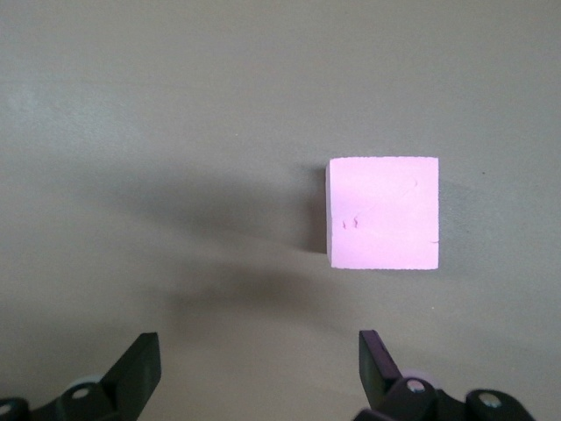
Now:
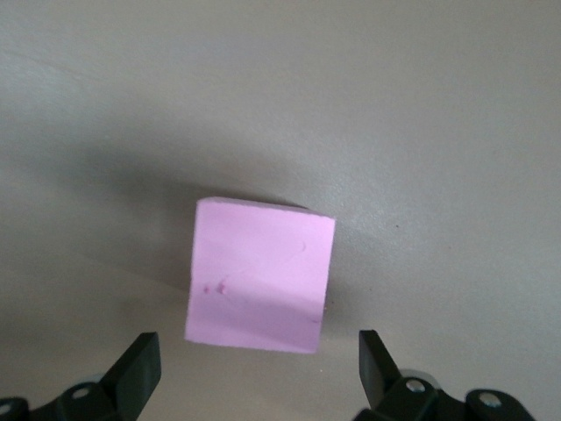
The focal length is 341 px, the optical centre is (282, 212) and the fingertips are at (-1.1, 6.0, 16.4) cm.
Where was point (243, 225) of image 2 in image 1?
[365, 172]
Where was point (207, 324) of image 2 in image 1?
[347, 252]
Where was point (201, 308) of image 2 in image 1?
[341, 240]
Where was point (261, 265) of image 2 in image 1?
[384, 202]
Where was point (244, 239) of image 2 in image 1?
[368, 183]
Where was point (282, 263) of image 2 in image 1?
[400, 198]
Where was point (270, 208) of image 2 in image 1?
[385, 156]
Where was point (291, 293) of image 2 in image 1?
[411, 221]
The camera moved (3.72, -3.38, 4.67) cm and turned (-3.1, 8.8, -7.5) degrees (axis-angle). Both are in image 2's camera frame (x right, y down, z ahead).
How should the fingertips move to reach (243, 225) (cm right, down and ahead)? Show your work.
Match in image 1: (365, 172)
Lens distortion: small
With the camera's turn undone = (365, 172) rotated by (3.1, -8.8, 7.5) degrees = (317, 162)
Disparity in x = 317 - 243 = 74 px
Pixels from centre = 317 - 282 = 35 px
Depth = (focal length · move right - pixels from centre · move ahead) / disparity = (341 · 3.72 - 35 · 4.67) / 74 = (1268.52 - 163.45) / 74 = 1105.07 / 74 = 14.9 cm
Right of the camera = (x - centre x) · depth / focal length = (243 - 282) · 14.9 / 341 = -1.7 cm
Down from the camera = (y - centre y) · depth / focal length = (225 - 212) · 14.9 / 341 = 0.6 cm
From the fingertips = (right, down, depth) - fingertips = (-1.7, 0.6, 14.9) - (-1.1, 6.0, 16.4) = (-0.6, -5.4, -1.5) cm
Would the fingertips close on that exact spot? no
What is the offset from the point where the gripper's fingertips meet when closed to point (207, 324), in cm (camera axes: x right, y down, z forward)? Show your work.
Match in image 1: (347, 252)
Lens distortion: small
With the camera's turn undone = (347, 252) rotated by (3.1, -8.8, 7.5) degrees = (289, 237)
Disparity in y = 237 - 324 = -87 px
Pixels from centre = 237 - 212 = 25 px
Depth = (focal length · move down - pixels from centre · move ahead) / disparity = (341 · (-3.38) - 25 · 4.67) / (-87) = (-1152.58 - 116.75) / (-87) = -1269.33 / (-87) = 14.6 cm
Right of the camera = (x - centre x) · depth / focal length = (207 - 282) · 14.6 / 341 = -3.2 cm
Down from the camera = (y - centre y) · depth / focal length = (324 - 212) · 14.6 / 341 = 4.8 cm
From the fingertips = (right, down, depth) - fingertips = (-3.2, 4.8, 14.6) - (-1.1, 6.0, 16.4) = (-2.1, -1.2, -1.8) cm
Would the fingertips close on that exact spot? maybe
